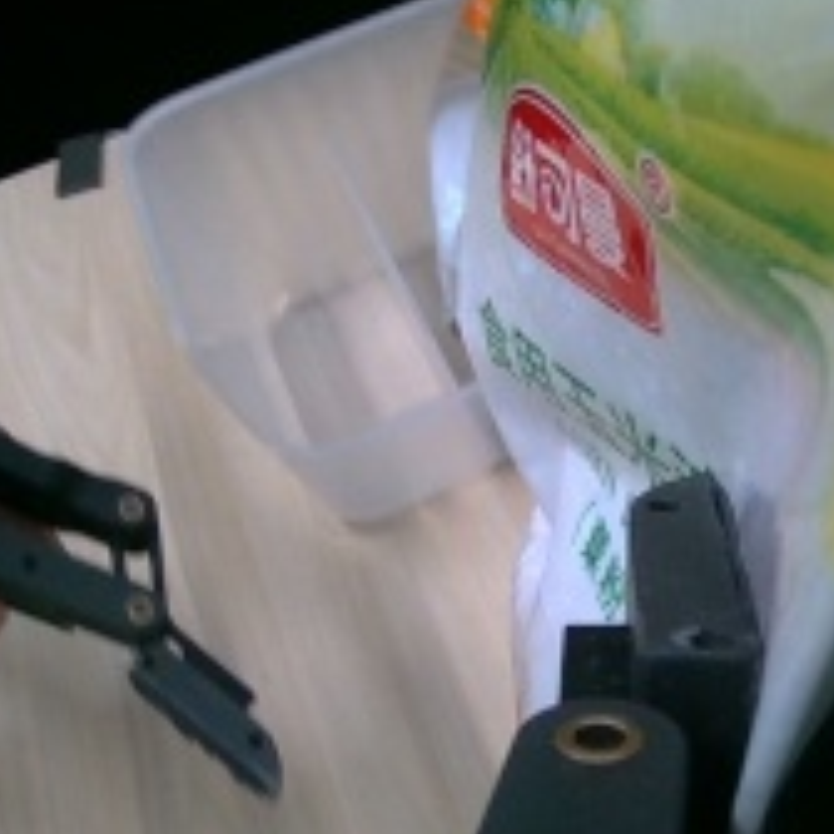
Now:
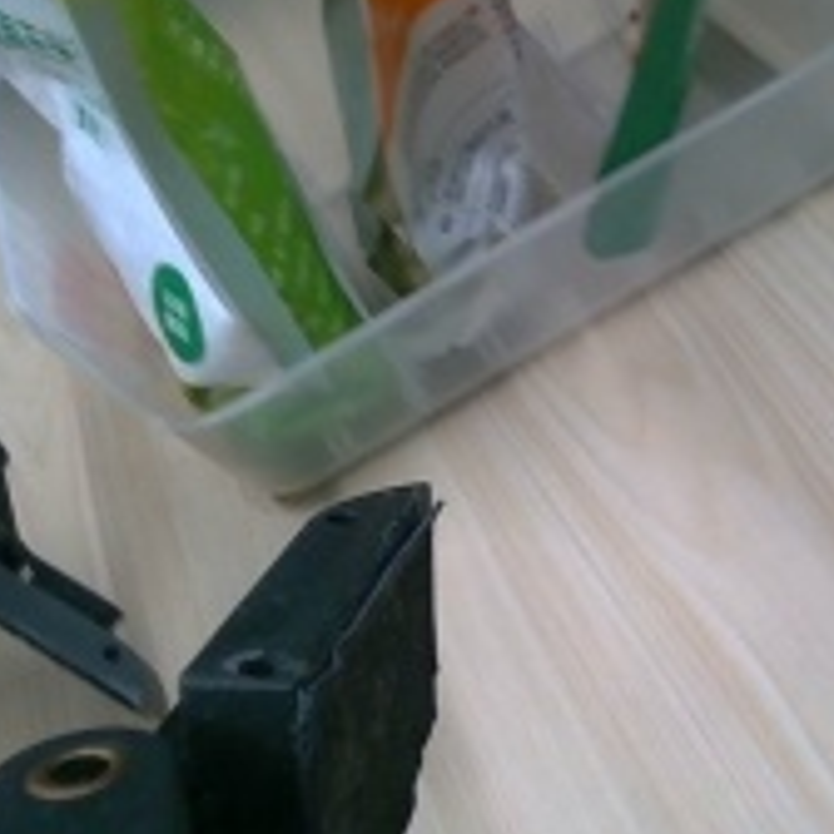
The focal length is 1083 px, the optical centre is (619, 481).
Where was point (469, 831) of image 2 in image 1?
hidden
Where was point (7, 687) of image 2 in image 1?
[85, 669]
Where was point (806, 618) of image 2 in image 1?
hidden
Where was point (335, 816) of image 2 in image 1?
on the gripper
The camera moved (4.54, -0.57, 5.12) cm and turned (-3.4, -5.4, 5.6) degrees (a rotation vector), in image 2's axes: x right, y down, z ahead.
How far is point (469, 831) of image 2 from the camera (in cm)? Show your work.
Same point in image 1: hidden, so can't triangulate
Depth by eye ~ 25.0 cm
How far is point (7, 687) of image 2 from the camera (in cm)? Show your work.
Same point in image 1: (85, 669)
Lens distortion: small
With the camera's turn undone = (85, 669) rotated by (3.4, 5.4, -5.6) degrees = (227, 641)
Parallax in x = 227 - 7 = 220 px
Pixels from centre = 227 - 619 = -392 px
Depth = (focal length * move right - pixels from centre * move ahead) / parallax = (1083 * 4.54 - (-392) * 5.12) / 220 = (4916.82 - (-2007.04)) / 220 = 6923.86 / 220 = 31.5 cm
